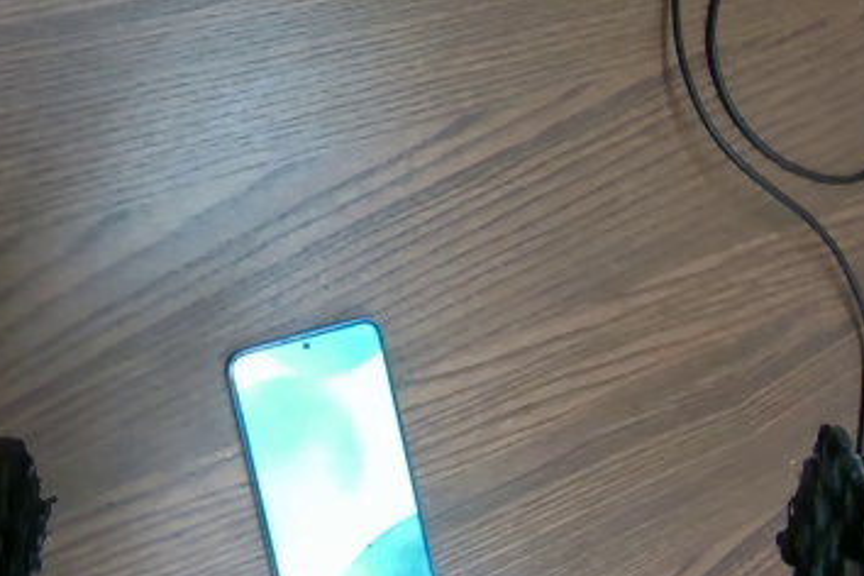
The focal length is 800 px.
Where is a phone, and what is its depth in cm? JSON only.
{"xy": [308, 381], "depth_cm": 37.7}
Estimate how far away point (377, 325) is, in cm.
39.2
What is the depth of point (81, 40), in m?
0.355
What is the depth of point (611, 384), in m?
0.448
